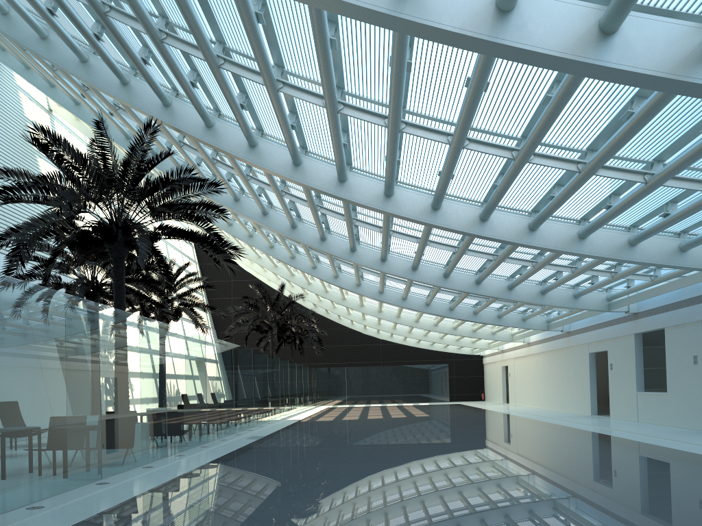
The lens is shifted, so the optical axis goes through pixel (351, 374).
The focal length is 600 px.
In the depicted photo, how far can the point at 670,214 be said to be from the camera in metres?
9.90

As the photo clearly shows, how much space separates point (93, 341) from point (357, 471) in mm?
4405

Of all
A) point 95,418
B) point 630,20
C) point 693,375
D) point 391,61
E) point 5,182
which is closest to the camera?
point 630,20

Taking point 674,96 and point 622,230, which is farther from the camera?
point 622,230

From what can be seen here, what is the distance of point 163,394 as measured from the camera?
11.6 metres

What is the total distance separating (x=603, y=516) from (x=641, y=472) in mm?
3159

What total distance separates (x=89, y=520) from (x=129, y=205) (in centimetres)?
734

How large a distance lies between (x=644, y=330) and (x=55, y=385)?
15366 millimetres

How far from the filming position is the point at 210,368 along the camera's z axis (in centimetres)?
1499

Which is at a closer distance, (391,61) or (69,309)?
(391,61)

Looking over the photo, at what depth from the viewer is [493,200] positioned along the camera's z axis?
34.1ft

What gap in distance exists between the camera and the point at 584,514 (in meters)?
5.90

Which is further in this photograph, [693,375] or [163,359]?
[693,375]

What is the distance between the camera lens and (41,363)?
24.2 ft

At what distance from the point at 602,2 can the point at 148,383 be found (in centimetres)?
881

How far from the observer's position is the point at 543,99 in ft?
23.4

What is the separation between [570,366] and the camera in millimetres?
23764

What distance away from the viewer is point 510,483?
7865 mm

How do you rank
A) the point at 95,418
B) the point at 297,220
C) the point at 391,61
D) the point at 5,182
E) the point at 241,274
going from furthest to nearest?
the point at 241,274
the point at 5,182
the point at 297,220
the point at 95,418
the point at 391,61

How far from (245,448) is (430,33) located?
981 cm

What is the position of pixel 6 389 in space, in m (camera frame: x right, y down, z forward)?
(-3.84, 0.17, 6.67)

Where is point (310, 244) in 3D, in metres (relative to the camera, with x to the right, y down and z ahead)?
(-1.22, -3.86, 17.84)

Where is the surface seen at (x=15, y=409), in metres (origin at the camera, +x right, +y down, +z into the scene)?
(-3.83, 0.40, 6.82)
